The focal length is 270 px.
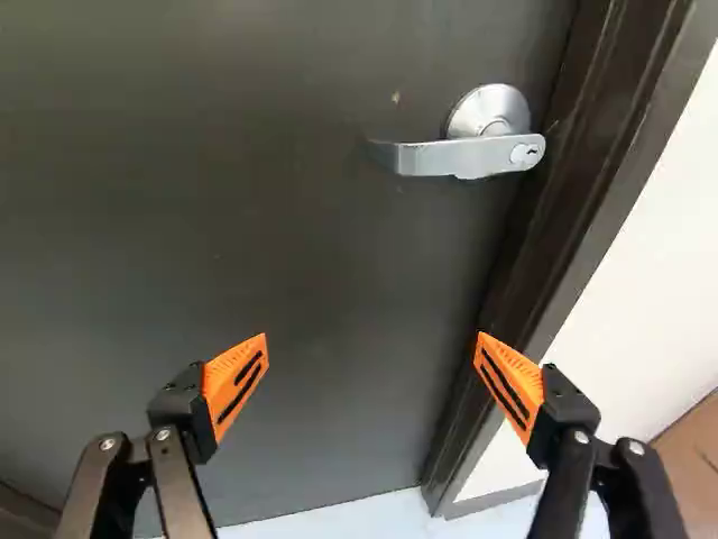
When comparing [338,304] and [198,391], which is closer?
[198,391]

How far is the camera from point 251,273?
30.3 cm

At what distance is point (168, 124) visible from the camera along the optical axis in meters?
0.21

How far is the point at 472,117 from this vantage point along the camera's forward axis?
24.0 centimetres

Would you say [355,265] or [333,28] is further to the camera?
[355,265]

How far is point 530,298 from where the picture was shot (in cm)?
31.5

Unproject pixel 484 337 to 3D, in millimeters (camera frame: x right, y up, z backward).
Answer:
(75, -37, -173)

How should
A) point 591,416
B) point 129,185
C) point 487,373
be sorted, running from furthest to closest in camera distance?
point 129,185 → point 487,373 → point 591,416

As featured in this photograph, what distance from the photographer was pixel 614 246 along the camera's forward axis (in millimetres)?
289

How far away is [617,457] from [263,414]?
0.48 metres

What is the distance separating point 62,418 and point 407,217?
58.3 centimetres

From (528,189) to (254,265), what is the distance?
312mm

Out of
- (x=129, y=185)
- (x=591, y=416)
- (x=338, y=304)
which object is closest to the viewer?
(x=591, y=416)

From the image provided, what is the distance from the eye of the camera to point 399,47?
21.2 cm

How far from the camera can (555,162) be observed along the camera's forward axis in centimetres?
25.5

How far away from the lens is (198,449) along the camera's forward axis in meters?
0.11

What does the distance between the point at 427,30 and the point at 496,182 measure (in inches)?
6.08

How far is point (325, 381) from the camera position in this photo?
1.440 ft

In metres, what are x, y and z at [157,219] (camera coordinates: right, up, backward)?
(-0.199, 0.058, -0.253)

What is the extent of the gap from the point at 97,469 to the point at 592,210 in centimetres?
35.5

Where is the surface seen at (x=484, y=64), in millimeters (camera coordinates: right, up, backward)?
(100, 186, -228)

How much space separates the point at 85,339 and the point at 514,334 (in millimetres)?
530

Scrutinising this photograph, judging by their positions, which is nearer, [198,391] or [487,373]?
[198,391]
